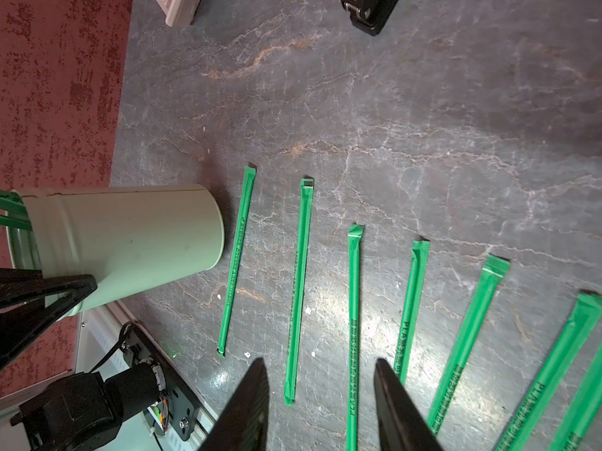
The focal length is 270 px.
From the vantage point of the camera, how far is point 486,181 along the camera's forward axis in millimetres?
193

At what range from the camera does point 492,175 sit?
0.190m

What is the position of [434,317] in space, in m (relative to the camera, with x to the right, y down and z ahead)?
(0.112, 0.072, 0.220)

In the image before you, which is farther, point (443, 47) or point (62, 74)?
point (62, 74)

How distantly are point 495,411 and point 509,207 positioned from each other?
147 millimetres

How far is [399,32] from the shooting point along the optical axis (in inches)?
8.72

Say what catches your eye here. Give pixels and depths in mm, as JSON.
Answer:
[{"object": "storage container", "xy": [130, 242], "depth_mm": 258}]

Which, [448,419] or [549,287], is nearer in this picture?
[549,287]

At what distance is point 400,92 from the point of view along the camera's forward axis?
0.737ft

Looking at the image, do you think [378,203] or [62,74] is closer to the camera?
[378,203]

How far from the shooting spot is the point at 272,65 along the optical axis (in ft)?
0.985

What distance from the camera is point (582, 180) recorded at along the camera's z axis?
162mm

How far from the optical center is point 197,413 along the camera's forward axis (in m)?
0.414

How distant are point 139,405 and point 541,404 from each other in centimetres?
48.0

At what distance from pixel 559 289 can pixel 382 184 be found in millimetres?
145

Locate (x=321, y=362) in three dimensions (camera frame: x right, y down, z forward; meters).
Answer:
(0.023, 0.135, 0.287)

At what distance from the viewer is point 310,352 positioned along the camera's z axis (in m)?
0.295

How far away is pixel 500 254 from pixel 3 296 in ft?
1.120
